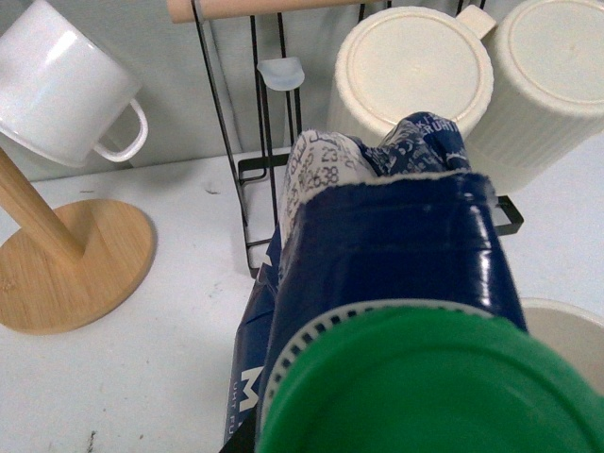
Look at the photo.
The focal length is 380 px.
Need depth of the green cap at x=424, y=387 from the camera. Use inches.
around 2 inches

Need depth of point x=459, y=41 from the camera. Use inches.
around 7 inches

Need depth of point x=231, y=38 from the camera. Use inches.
around 11 inches

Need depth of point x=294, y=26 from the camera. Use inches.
around 10 inches

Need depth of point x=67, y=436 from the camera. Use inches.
around 9 inches

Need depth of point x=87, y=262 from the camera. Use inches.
around 11 inches

